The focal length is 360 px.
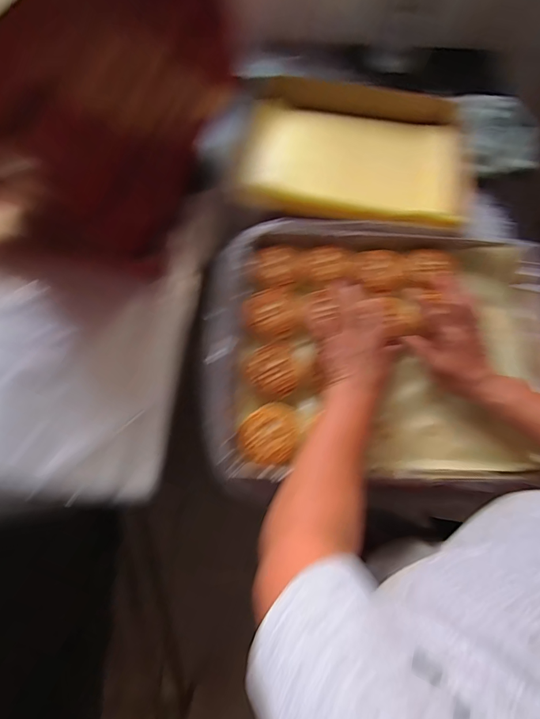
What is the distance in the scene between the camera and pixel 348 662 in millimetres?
185

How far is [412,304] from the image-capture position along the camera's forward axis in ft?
1.720

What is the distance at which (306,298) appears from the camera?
0.539 metres

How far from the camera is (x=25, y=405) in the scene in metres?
0.635

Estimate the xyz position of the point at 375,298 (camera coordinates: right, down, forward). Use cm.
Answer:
(16.1, -9.3, 53.3)

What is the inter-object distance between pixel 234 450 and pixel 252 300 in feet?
0.709

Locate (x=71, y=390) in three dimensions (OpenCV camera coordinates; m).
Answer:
(-0.358, 0.054, 0.661)

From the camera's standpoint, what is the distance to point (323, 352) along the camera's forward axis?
0.461m

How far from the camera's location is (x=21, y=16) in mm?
547

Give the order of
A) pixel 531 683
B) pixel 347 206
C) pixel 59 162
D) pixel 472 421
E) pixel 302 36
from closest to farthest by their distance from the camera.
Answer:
pixel 531 683, pixel 472 421, pixel 347 206, pixel 59 162, pixel 302 36

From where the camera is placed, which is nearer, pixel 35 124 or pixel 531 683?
pixel 531 683

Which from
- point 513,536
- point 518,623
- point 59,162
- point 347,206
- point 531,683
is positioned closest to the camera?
point 531,683

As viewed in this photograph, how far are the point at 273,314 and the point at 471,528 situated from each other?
13.88 inches

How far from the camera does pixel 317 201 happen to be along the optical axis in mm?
632

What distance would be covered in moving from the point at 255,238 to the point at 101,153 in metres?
0.418

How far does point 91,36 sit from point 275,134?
1.334 feet

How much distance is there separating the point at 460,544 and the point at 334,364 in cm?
22.7

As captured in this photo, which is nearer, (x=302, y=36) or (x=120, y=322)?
(x=120, y=322)

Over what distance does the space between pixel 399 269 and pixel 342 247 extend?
9.4cm

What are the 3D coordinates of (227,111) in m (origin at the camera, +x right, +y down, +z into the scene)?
(-0.099, -0.586, 0.822)

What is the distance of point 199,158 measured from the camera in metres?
0.710

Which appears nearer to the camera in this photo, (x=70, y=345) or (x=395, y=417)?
(x=395, y=417)

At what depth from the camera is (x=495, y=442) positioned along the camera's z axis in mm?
482
